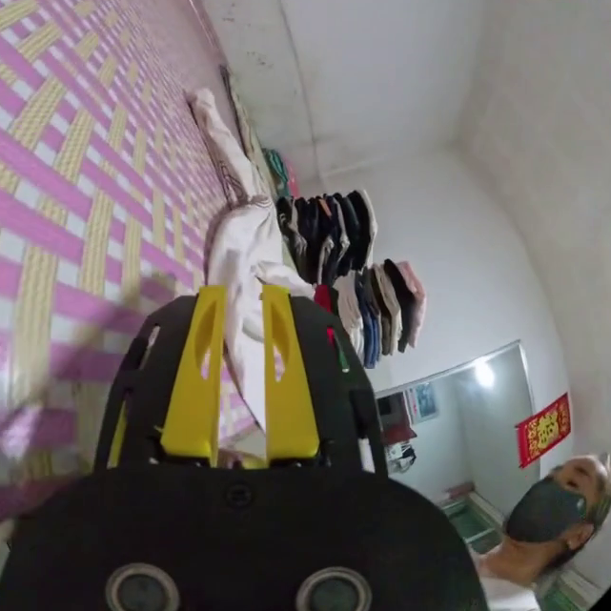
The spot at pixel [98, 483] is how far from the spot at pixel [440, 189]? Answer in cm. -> About 297 cm.
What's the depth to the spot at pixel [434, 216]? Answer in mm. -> About 2311 mm.
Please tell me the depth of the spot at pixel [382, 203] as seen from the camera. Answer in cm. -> About 241 cm.
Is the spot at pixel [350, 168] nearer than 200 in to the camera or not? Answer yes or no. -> Yes.
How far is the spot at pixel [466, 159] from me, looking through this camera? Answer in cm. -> About 241 cm.
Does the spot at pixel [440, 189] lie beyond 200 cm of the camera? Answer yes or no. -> Yes.
